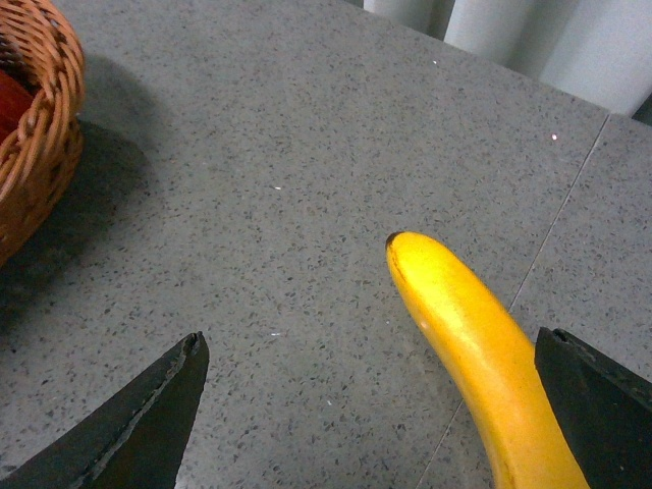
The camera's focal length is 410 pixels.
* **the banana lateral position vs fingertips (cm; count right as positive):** +5.6
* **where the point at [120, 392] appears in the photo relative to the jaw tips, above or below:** below
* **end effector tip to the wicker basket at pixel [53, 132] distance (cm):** 18.4
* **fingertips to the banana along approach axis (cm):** 4.7
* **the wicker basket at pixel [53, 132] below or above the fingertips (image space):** above
